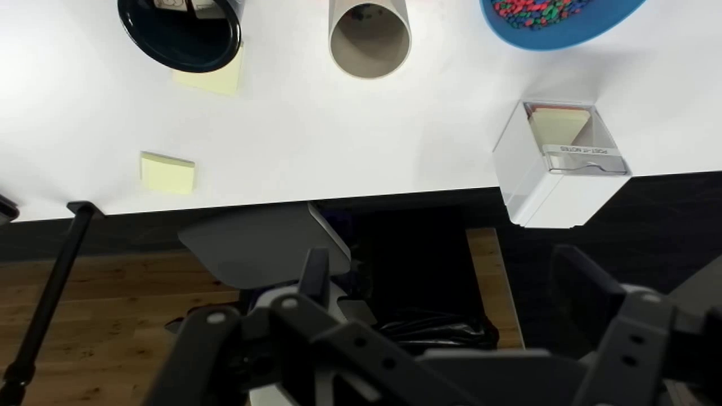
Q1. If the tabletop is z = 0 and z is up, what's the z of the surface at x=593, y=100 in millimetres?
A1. 0 mm

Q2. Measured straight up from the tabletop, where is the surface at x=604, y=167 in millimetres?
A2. 124 mm

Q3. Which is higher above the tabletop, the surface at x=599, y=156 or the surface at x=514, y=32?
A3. the surface at x=599, y=156

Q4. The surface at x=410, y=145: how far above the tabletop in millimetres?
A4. 0 mm

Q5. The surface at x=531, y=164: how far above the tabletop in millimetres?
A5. 97 mm

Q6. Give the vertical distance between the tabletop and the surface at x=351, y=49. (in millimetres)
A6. 61 mm

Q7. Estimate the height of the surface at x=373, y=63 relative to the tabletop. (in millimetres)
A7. 82 mm

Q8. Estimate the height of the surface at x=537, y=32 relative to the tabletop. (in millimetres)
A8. 50 mm

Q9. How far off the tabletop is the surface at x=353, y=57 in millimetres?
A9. 76 mm

